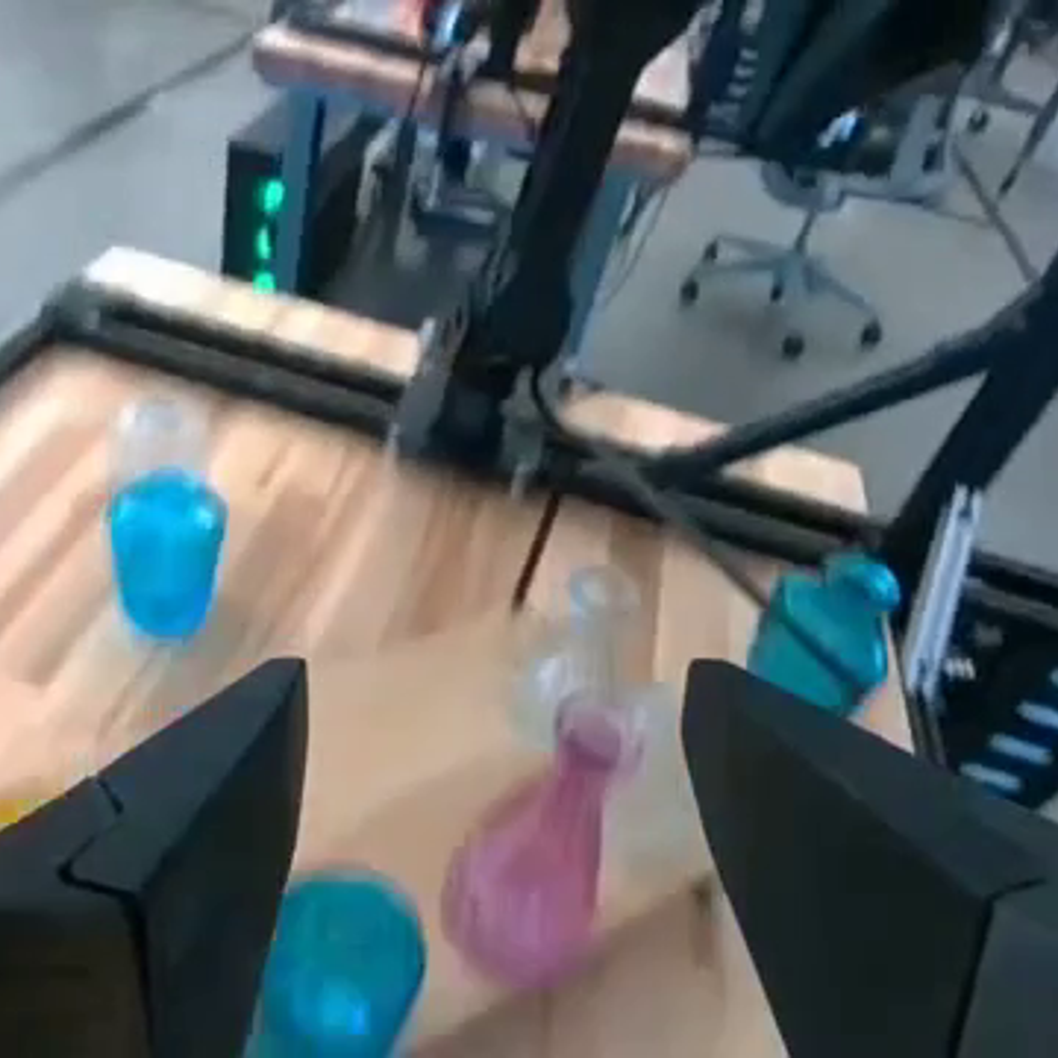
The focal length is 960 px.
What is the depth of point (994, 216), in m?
4.353
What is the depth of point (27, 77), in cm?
363.2
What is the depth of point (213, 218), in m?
3.053
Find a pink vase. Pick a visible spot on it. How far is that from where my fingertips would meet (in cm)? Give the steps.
Where the fingertips would meet: pixel (511, 704), depth ≈ 11.0 cm
Pink vase: pixel (524, 868), depth ≈ 40.4 cm
Ahead = object depth - fingertip depth = 40.4 - 11.0 = 29.4 cm
Right of the fingertips ≈ 3.3 cm
Down from the fingertips ≈ 12.2 cm
Straight-line distance = sqrt(ahead^2 + right^2 + down^2) = sqrt(29.4^2 + 3.3^2 + 12.2^2) = 32.0 cm
